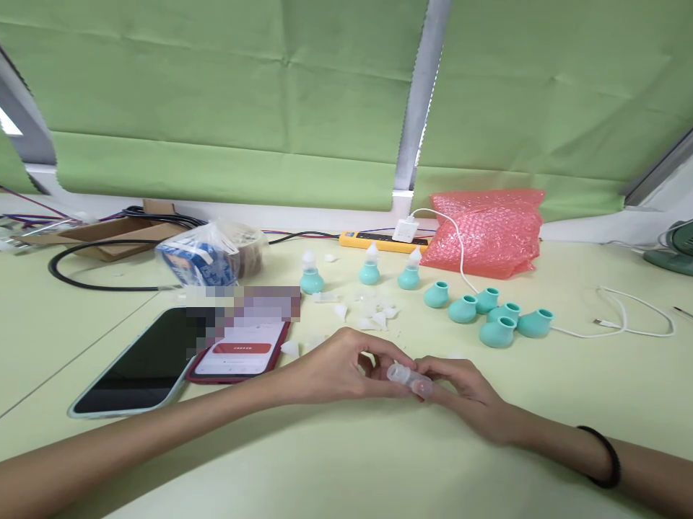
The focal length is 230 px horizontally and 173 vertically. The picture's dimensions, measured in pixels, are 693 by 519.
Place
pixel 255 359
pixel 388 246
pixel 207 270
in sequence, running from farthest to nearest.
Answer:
pixel 388 246
pixel 207 270
pixel 255 359

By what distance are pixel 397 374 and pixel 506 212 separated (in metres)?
0.419

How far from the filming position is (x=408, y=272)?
14.56 inches

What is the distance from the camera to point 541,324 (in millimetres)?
278

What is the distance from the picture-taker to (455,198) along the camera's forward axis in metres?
0.484

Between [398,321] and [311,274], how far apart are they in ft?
0.524

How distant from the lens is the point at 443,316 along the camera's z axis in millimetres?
331

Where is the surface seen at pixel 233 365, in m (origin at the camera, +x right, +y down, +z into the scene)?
(-0.118, 0.150, 0.261)

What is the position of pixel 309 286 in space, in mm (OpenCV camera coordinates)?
(-56, 56, 373)

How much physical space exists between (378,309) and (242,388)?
0.200 m

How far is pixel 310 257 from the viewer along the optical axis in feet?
1.115

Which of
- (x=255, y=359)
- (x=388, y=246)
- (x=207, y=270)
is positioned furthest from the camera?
(x=388, y=246)

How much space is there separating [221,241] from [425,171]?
1.461ft

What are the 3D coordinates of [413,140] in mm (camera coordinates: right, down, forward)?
(154, -360, 510)

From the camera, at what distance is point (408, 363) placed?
19.6 cm

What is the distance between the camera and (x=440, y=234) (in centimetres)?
45.5

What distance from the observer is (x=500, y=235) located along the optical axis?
1.307ft

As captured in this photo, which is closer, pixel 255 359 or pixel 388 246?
pixel 255 359

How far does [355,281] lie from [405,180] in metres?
0.382

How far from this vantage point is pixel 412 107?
1.530 ft

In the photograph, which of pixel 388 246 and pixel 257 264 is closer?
pixel 257 264

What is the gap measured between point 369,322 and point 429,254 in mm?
237

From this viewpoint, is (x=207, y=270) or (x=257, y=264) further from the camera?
(x=257, y=264)
